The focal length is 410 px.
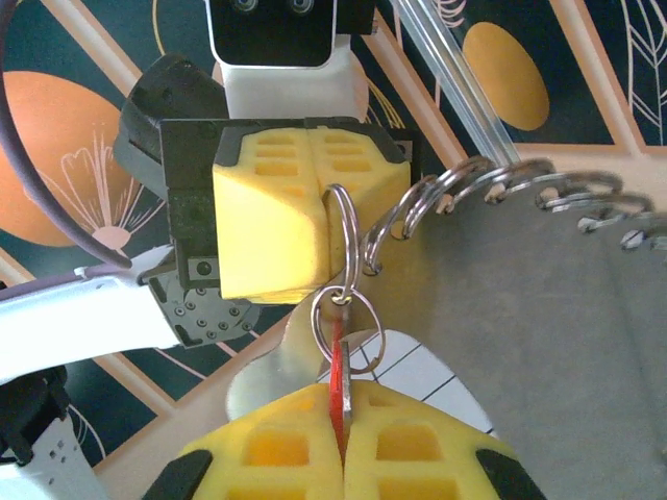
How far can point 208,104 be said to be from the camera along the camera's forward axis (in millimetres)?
217

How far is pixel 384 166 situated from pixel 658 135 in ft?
1.594

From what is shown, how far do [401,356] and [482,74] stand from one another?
462mm

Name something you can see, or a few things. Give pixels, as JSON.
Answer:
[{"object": "red key", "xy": [336, 359]}, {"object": "small round ring", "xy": [351, 328]}, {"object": "chain", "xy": [526, 182]}]

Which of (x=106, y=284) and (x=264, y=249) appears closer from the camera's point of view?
(x=264, y=249)

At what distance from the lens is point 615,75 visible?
43.4cm

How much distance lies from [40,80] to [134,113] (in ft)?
1.769

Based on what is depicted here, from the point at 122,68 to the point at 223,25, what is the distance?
0.582 meters

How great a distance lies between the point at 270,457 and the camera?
71 millimetres

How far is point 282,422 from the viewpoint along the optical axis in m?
0.072

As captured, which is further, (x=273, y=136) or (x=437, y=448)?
(x=273, y=136)

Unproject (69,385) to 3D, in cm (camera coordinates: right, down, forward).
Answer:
(-47.0, 23.4, 72.6)

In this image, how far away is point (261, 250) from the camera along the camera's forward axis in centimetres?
9.5

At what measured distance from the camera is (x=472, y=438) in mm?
66

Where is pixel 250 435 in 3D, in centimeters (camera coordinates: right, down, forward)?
(-1.4, 3.1, 6.9)

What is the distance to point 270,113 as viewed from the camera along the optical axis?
161mm

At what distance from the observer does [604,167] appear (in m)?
0.544

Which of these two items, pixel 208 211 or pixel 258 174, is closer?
pixel 258 174
